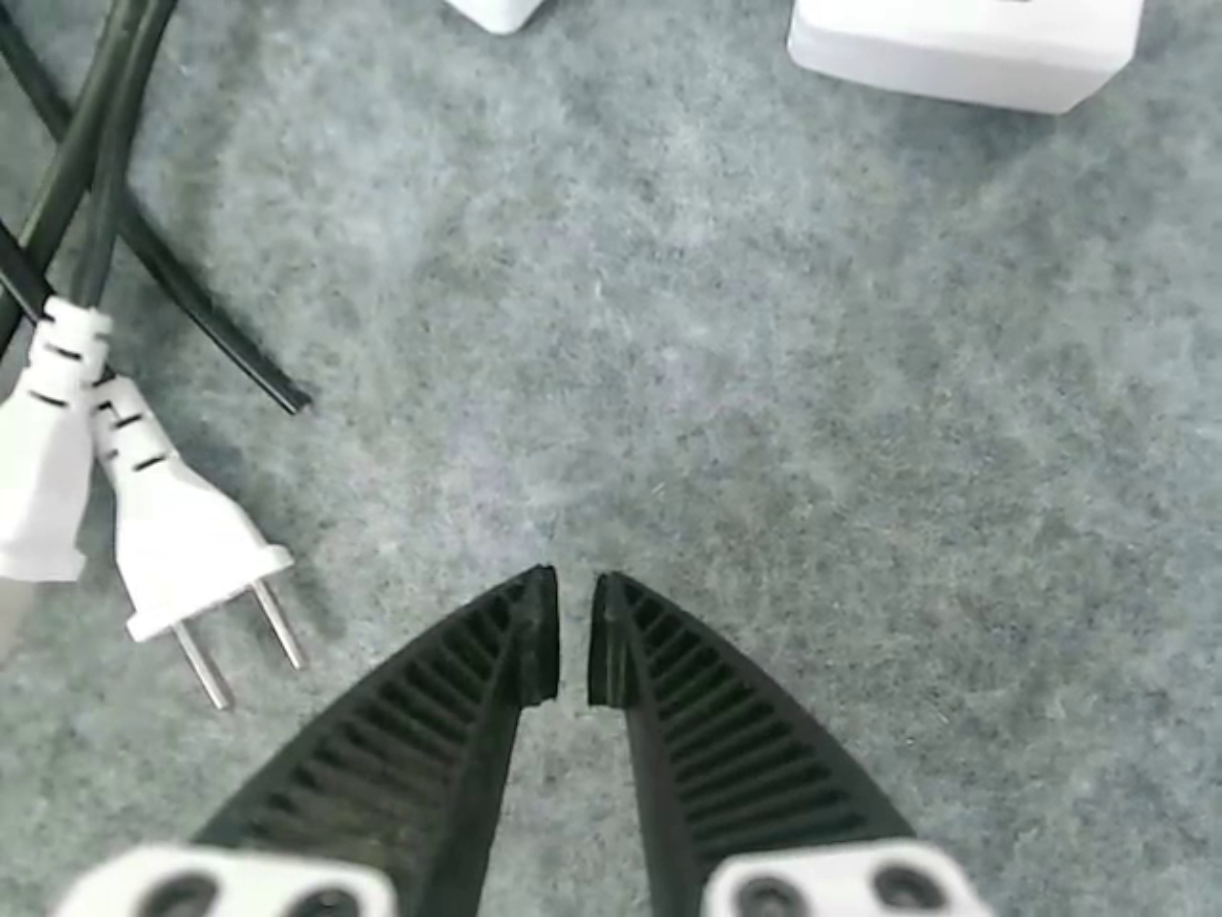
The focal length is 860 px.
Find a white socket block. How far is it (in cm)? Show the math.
Location: (965, 41)
Edges: (791, 57), (1131, 57)
Apparent span = 1131 - 791 = 340 px
True span ~ 5.1 cm
Depth = focal length * true span / apparent span = 860 * 5.1 / 340 = 12.9 cm
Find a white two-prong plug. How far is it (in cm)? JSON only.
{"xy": [186, 556], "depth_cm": 13.1}
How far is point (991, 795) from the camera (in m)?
0.157
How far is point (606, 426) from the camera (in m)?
0.146
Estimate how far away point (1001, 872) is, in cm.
15.8
